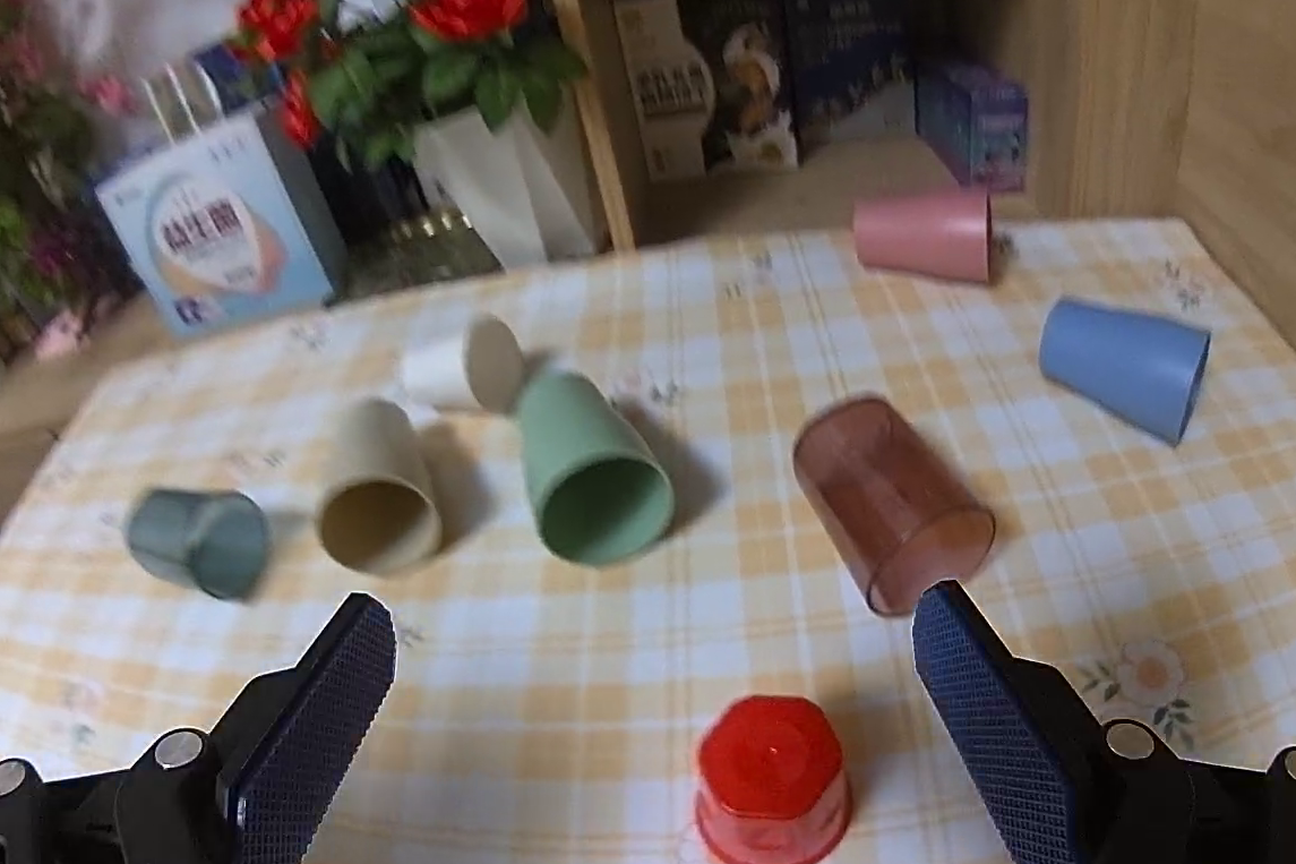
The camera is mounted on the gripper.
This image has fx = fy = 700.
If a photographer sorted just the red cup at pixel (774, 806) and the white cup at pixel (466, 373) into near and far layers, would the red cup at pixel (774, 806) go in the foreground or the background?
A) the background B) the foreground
B) the foreground
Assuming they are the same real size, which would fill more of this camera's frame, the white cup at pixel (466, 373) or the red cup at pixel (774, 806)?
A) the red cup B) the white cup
A) the red cup
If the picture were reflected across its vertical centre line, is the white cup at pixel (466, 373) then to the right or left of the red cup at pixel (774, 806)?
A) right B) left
A) right
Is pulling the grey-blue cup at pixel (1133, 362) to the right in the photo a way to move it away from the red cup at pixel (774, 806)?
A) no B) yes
B) yes
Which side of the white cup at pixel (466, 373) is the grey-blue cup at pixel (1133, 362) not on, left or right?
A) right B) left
B) left
